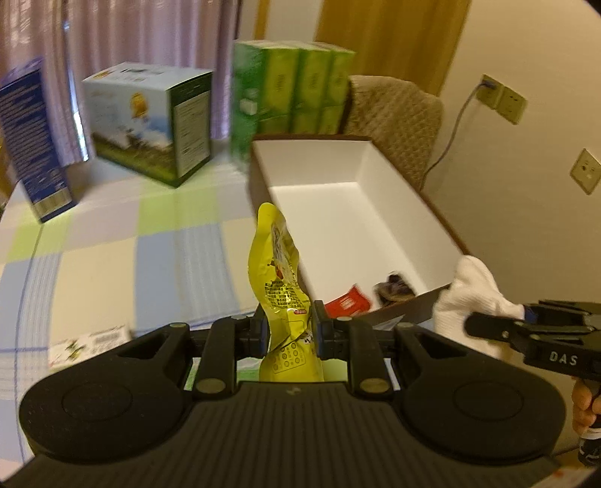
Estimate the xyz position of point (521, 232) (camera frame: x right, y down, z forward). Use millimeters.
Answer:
(649, -22, 606)

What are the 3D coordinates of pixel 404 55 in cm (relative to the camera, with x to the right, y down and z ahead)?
(29.8, -49.5, 59.3)

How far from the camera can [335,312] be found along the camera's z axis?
1.154 feet

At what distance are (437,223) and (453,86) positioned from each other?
0.60 metres

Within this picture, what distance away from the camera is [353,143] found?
490 mm

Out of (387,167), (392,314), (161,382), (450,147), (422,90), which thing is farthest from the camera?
(450,147)

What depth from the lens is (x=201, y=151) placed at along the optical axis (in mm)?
493

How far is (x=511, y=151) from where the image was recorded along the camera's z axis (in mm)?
580

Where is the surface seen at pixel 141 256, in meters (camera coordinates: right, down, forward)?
(-0.221, 0.024, 0.366)

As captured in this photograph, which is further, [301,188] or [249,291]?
[301,188]

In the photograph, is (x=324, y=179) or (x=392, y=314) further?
(x=324, y=179)

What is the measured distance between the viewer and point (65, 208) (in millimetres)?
383

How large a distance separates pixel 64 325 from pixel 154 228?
20.9cm

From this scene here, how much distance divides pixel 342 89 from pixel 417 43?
1.090 ft

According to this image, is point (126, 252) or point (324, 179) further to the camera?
point (324, 179)

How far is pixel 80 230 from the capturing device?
0.37m

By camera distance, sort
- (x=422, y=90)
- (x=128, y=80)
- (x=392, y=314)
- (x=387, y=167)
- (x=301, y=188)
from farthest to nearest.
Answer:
(x=422, y=90) → (x=301, y=188) → (x=387, y=167) → (x=128, y=80) → (x=392, y=314)

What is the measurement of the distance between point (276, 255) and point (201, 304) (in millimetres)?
239

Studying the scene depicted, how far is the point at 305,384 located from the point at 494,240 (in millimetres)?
880

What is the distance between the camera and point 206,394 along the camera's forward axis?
2.25 inches

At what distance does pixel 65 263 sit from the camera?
32.4 cm

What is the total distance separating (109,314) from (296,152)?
38.2cm

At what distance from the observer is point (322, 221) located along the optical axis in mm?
479
